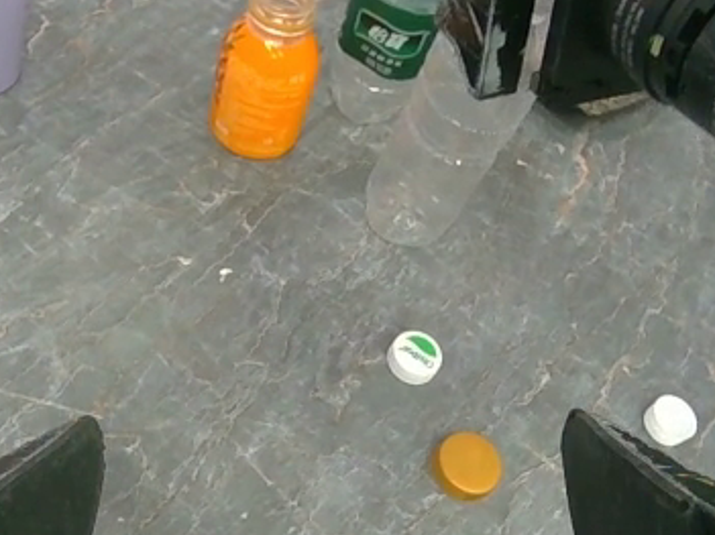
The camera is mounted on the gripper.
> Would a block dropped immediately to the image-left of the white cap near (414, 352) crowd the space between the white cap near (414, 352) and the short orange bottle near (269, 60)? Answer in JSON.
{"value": "yes"}
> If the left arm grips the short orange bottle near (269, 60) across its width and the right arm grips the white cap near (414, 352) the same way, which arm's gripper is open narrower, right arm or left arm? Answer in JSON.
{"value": "right arm"}
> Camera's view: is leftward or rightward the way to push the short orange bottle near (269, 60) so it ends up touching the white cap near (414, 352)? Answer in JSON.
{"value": "rightward"}
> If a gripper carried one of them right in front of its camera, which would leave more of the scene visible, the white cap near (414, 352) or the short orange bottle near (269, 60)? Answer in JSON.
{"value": "the white cap"}
